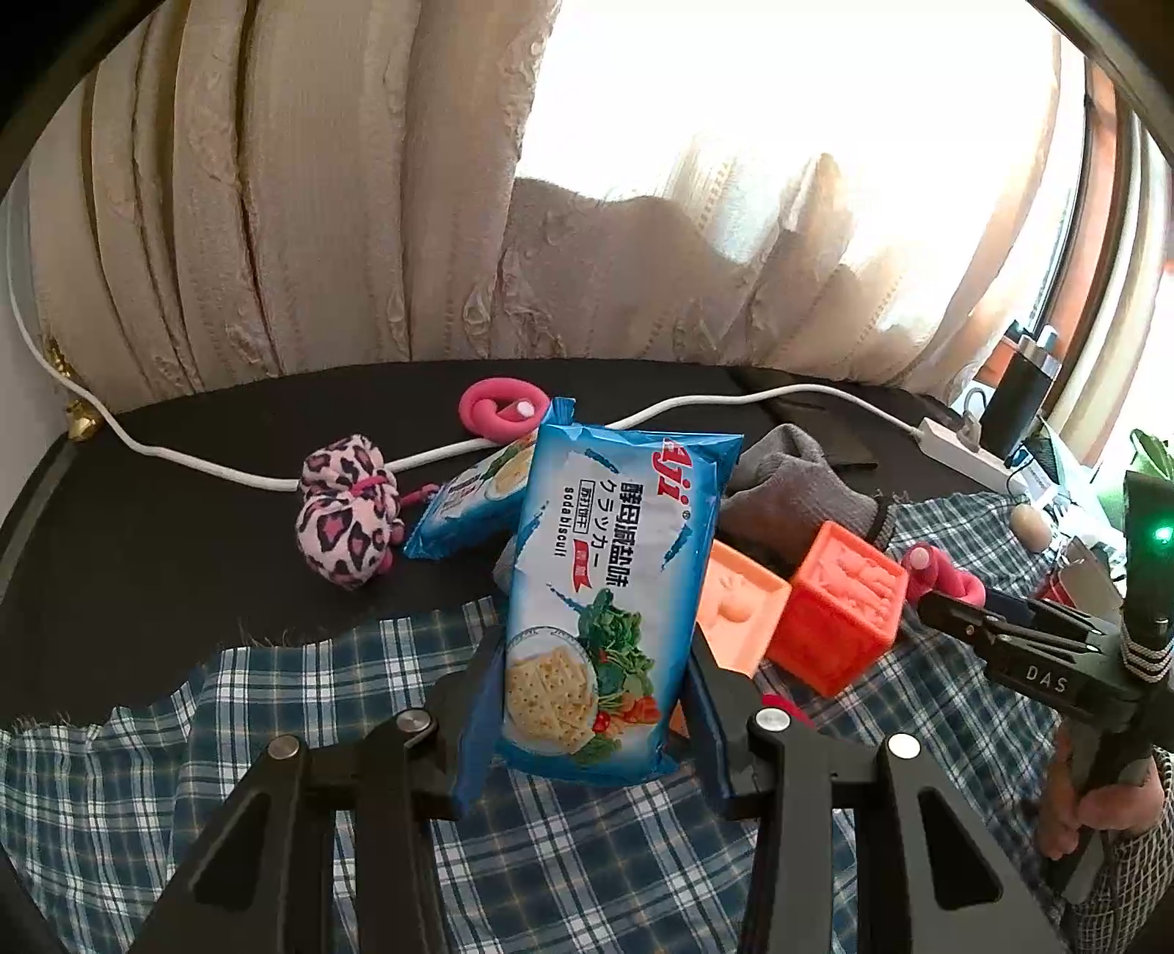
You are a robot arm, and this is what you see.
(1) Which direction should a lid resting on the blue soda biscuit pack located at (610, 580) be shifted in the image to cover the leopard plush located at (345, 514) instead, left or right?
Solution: left
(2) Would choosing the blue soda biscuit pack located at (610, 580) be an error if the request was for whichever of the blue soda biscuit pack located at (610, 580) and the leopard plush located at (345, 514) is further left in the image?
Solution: yes
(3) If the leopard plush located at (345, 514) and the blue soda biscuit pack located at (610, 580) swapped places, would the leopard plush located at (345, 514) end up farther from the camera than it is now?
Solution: no
